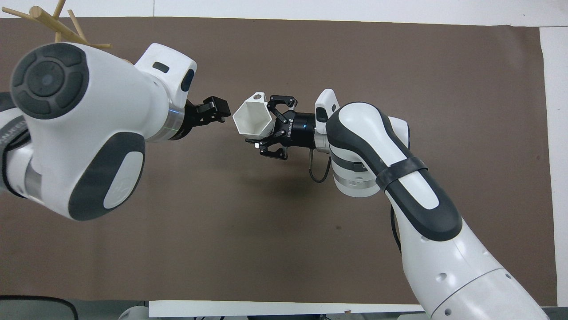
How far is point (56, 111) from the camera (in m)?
0.257
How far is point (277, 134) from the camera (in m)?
0.671
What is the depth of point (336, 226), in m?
0.839
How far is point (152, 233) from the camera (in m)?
0.821
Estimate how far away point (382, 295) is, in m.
0.818
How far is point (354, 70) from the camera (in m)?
0.877
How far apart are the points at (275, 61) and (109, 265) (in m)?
0.725
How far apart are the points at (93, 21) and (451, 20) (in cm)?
104.7
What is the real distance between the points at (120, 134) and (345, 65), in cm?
71.3
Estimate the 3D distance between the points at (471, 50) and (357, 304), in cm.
79.2
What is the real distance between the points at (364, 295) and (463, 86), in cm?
65.6
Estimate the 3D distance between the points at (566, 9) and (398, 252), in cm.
86.6
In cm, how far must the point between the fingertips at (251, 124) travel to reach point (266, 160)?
16.0
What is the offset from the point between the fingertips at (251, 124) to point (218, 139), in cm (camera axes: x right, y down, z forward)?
-10.7, 2.7, 13.5
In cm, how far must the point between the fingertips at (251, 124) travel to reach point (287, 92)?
20.8
